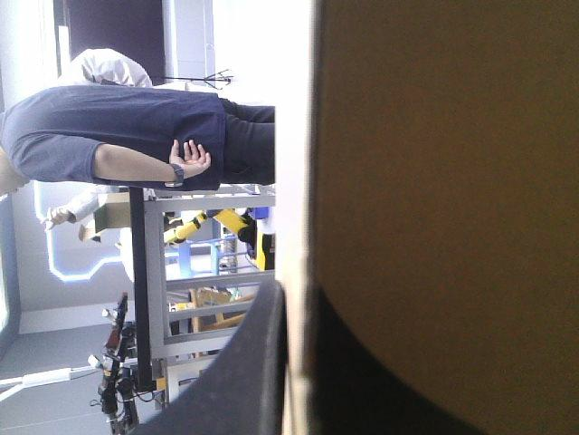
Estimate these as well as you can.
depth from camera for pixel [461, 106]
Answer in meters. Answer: 0.083 meters
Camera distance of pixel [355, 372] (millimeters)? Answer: 75 millimeters
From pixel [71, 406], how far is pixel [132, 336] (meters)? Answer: 1.920 meters
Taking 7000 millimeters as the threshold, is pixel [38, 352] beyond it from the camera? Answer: no
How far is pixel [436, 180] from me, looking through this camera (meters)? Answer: 0.086 meters
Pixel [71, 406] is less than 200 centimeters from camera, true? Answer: no
